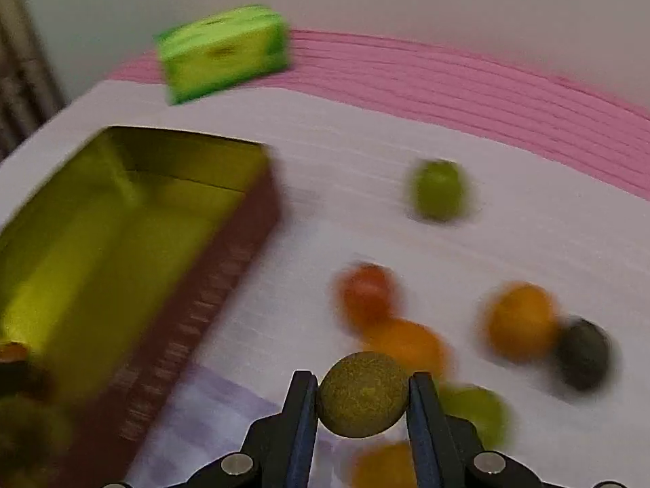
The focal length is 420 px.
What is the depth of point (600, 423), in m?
0.170
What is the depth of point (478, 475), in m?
0.074
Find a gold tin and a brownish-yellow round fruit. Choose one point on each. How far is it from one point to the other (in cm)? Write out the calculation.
Gold tin: pixel (228, 257), depth ~ 20.9 cm
Brownish-yellow round fruit: pixel (364, 393), depth ~ 11.1 cm
Difference across the image ~ 8.1 cm
Depth difference = 20.9 - 11.1 = 9.8 cm
Total distance = sqrt(difference across the image**2 + depth difference**2) = sqrt(8.1**2 + 9.8**2) = 12.7 cm
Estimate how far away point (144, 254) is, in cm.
24.7
